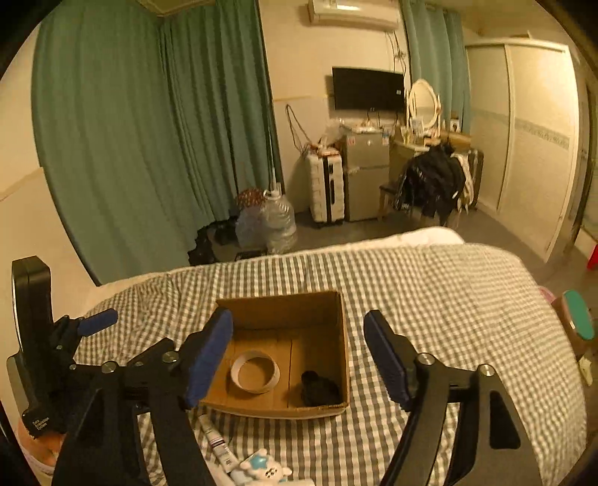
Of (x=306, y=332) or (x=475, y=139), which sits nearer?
(x=306, y=332)

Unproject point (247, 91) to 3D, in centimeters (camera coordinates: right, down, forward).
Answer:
(-47.8, -148.9, 174.0)

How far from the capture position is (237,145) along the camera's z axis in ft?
6.738

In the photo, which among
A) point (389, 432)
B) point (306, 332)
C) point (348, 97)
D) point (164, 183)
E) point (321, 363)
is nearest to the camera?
point (389, 432)

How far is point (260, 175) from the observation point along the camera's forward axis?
2.265 m

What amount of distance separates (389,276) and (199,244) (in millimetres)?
1844

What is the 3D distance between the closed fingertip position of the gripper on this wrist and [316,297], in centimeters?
25.3

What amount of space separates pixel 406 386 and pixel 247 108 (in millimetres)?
2337

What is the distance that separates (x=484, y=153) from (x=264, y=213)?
2512 mm

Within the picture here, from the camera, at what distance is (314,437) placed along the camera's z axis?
0.916ft

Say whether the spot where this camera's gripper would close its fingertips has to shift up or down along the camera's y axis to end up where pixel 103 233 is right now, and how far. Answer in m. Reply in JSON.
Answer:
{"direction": "up", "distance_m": 0.125}

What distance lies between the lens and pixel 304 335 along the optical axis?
42.7 cm

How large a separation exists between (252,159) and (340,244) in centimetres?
123.2

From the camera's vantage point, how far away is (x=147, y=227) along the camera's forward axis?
124.9 cm

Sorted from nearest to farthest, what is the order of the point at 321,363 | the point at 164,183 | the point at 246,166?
the point at 321,363 → the point at 164,183 → the point at 246,166

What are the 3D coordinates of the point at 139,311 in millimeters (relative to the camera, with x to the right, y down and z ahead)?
(-429, 163, 500)

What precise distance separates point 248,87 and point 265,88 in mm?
158

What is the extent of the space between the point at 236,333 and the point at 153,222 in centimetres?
127.0

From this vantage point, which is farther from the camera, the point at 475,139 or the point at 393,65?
the point at 475,139

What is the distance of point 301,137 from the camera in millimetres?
2002

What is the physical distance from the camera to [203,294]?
0.526m

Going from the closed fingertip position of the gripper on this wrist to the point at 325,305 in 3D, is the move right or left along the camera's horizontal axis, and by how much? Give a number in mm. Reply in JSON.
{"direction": "right", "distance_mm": 45}

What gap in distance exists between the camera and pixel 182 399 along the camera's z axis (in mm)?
66

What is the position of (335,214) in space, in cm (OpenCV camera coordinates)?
(32.0, -31.9, 201.3)

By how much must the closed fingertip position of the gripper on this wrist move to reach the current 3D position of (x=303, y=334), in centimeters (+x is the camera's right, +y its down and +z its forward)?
(0.8, 12.5, 30.1)

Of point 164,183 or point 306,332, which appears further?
point 164,183

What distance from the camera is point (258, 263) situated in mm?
594
